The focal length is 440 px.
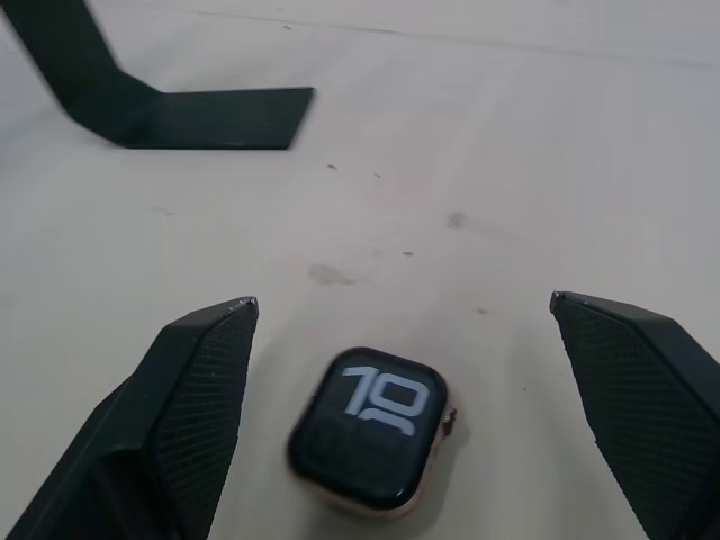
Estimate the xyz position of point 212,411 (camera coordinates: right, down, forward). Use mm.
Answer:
(-24, 23, 74)

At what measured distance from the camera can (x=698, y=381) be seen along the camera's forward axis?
0.203 ft

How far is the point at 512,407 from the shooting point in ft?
0.378

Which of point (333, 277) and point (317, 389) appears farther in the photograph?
point (333, 277)

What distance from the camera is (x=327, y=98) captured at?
9.78 inches

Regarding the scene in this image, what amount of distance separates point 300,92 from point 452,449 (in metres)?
0.208

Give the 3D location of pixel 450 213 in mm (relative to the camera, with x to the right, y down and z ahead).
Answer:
(36, -22, 175)

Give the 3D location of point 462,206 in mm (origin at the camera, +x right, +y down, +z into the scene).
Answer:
(41, -25, 177)

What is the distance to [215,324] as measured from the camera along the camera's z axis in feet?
0.259

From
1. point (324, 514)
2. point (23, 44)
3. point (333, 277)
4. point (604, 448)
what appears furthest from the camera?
point (23, 44)

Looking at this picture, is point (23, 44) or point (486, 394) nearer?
point (486, 394)

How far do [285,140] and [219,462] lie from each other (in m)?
0.175

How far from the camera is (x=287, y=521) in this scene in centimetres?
10.6

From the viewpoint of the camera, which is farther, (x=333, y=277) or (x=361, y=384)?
(x=333, y=277)

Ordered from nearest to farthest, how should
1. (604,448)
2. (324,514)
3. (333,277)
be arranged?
(604,448) → (324,514) → (333,277)

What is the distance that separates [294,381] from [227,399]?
48 millimetres

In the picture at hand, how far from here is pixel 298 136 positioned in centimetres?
22.5

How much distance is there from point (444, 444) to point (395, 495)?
0.023m

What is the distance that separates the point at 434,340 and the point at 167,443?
0.089 metres

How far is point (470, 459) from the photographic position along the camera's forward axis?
0.365 ft

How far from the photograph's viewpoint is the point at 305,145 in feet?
0.721

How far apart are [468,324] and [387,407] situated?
4.1 cm

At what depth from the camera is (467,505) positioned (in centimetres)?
10.5
